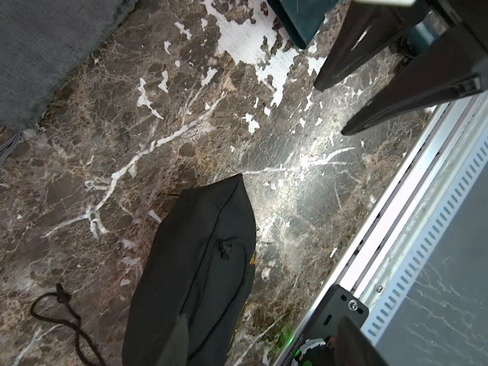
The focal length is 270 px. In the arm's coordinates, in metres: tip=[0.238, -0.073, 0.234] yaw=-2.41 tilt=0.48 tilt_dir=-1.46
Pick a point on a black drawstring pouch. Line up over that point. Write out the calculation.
Black drawstring pouch: pixel (194, 283)
Spot straight below the gripper: (212, 225)
Error right in the image ≈ -0.016 m
Error up in the image ≈ -0.045 m
Image right, in the arm's axes = (cos(yaw), sin(yaw)) = (cos(-2.41), sin(-2.41)) = (-0.744, -0.668)
Image up, in the arm's axes = (-sin(yaw), cos(yaw)) = (0.668, -0.744)
Move = error right · image right + error up · image up = -0.016 · (-0.744, -0.668) + (-0.045) · (0.668, -0.744) = (-0.018, 0.044) m
New position = tip + move = (0.238, -0.073) + (-0.018, 0.044) = (0.220, -0.029) m
Distance to move = √((-0.018)² + 0.044²) = 0.048 m
Lined up to begin with (within 0.02 m)? 0.048 ≥ 0.02, so no
